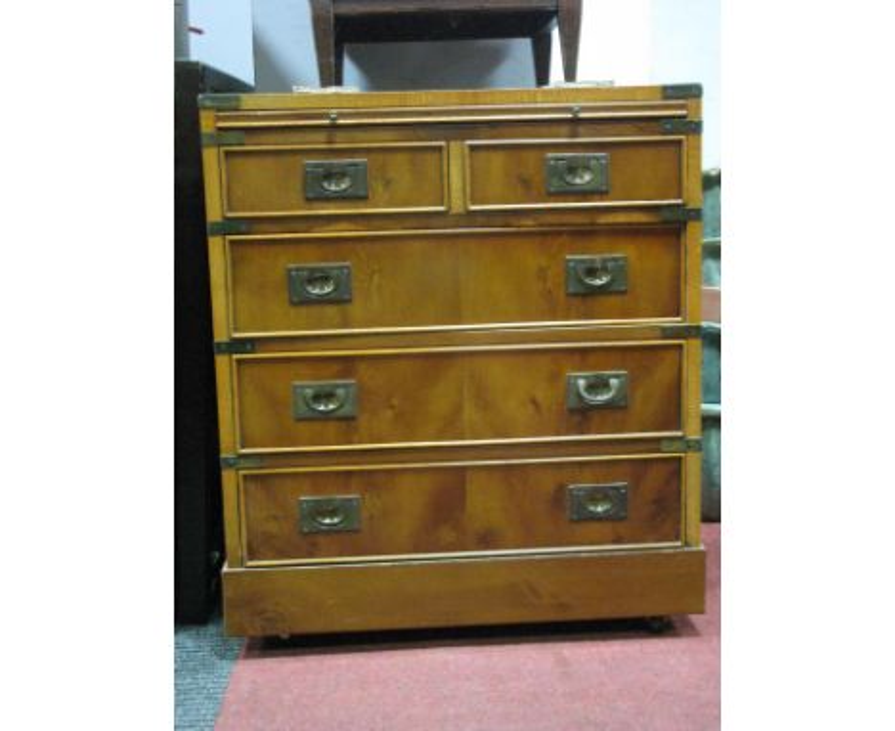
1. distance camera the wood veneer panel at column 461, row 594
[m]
1.9 m
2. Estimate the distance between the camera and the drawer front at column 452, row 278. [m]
1.9 m
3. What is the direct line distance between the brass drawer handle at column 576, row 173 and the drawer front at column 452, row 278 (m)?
0.2 m
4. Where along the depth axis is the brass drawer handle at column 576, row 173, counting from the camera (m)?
1.9 m
